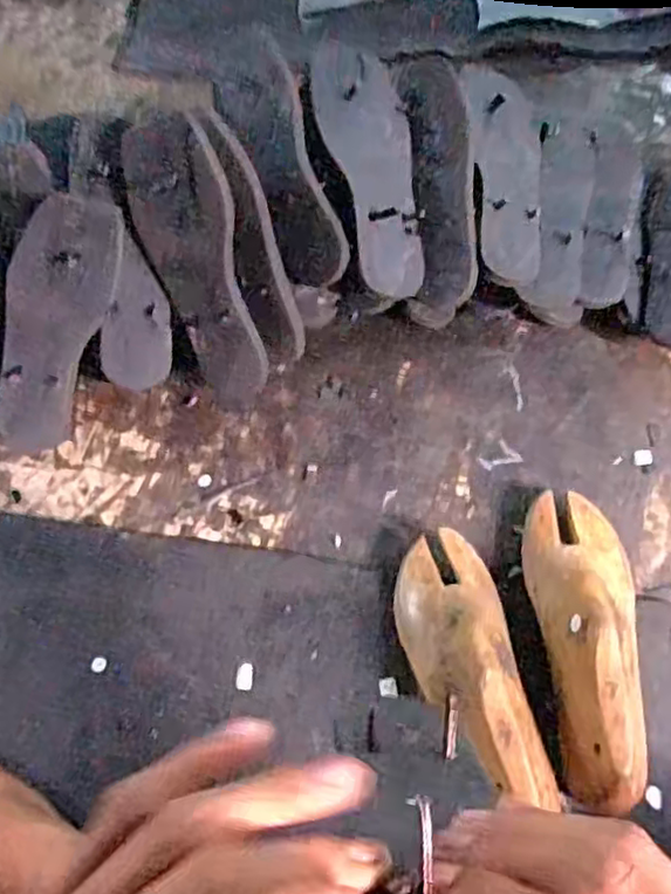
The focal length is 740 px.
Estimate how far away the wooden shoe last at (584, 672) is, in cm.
53.2
